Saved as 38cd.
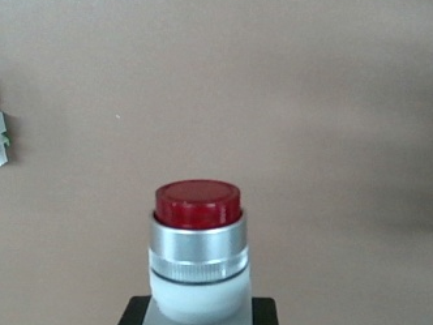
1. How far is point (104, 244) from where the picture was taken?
around 38.0cm
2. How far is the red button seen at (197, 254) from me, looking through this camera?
around 13.2cm
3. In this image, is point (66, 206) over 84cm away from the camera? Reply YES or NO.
NO
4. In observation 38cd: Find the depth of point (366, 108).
around 34.6cm
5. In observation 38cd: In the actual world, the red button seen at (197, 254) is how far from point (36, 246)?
around 28.5cm
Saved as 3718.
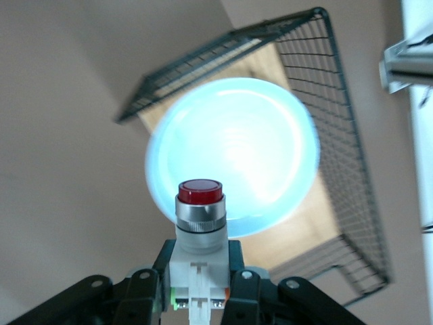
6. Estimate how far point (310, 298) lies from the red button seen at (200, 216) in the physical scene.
around 5.8cm
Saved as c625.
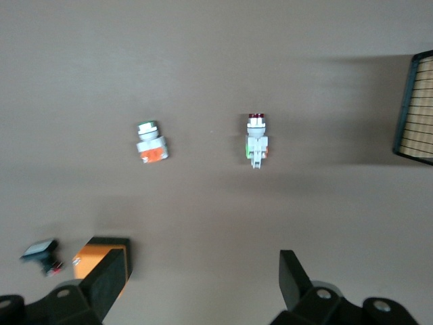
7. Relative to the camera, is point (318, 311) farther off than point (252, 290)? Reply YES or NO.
NO
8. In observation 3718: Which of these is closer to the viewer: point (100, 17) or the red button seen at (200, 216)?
the red button seen at (200, 216)
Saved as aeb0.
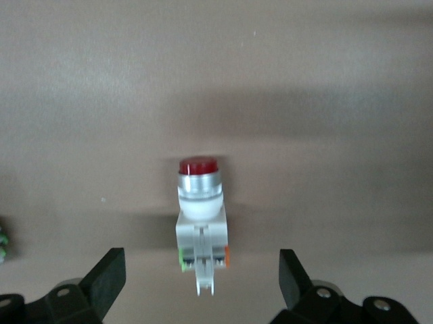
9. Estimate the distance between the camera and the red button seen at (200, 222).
around 15.6cm
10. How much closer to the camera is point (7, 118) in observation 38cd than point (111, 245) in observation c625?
9.9cm
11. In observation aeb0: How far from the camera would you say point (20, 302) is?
around 9.8cm
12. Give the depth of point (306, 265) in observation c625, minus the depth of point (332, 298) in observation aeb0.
39.4cm
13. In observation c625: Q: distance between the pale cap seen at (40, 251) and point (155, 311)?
around 24.1cm
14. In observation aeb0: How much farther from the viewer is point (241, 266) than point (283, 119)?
around 2.8cm
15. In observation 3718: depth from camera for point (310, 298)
around 10.0cm
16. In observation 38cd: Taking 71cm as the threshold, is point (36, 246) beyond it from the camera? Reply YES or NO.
NO
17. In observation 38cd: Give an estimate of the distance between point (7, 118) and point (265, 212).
around 19.4cm
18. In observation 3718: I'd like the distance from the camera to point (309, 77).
around 43.8cm
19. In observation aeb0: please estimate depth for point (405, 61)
around 16.7cm
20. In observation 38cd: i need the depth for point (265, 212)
around 37.0cm
